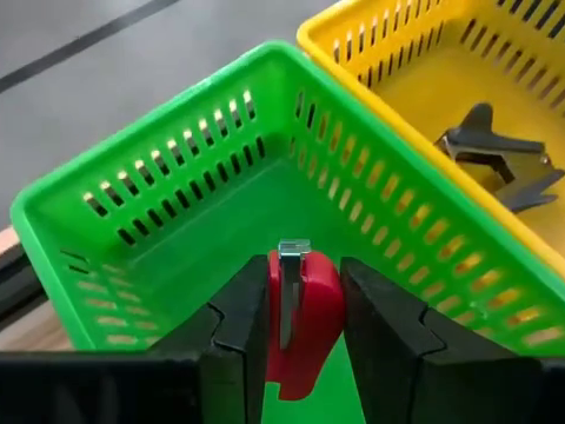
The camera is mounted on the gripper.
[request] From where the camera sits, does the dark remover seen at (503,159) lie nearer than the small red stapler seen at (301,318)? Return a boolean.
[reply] false
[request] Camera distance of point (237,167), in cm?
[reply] ~17.7 cm
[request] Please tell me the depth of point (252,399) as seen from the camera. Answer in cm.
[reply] ~7.5 cm
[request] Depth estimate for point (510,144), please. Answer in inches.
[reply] ~6.4 in
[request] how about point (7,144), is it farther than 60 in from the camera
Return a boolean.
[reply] false
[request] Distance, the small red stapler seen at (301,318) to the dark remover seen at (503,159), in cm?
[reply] ~12.1 cm
